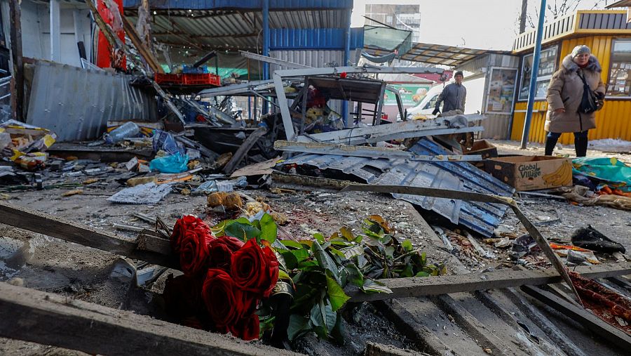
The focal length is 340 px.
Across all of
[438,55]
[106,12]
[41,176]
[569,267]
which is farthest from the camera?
[438,55]

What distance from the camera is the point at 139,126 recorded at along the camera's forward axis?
8438mm

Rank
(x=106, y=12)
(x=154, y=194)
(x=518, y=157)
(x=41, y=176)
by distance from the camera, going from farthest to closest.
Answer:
(x=106, y=12)
(x=518, y=157)
(x=41, y=176)
(x=154, y=194)

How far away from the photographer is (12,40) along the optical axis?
20.0 feet

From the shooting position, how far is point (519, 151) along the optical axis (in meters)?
8.82

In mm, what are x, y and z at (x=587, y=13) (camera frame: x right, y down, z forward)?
(7763, -4676, 9805)

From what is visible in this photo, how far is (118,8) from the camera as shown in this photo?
10.5 metres

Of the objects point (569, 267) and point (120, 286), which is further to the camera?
point (569, 267)

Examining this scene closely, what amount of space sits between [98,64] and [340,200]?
10.3 metres

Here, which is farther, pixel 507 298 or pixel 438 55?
pixel 438 55

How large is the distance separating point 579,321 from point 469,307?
686 mm

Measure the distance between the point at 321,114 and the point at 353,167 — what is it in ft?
10.9

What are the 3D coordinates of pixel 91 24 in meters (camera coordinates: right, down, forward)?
(-6.51, -4.46, 10.00)

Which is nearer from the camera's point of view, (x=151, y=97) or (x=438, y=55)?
(x=151, y=97)

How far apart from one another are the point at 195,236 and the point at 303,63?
11439mm

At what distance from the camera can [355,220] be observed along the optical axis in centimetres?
316

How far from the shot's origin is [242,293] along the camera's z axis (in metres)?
1.14

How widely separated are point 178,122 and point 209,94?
1520mm

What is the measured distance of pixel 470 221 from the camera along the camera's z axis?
361 cm

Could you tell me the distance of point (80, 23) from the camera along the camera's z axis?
10102 millimetres

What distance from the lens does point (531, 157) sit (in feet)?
17.8

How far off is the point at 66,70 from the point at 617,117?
14.2 m

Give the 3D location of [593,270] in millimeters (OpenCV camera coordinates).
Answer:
(1952, 650, 2416)
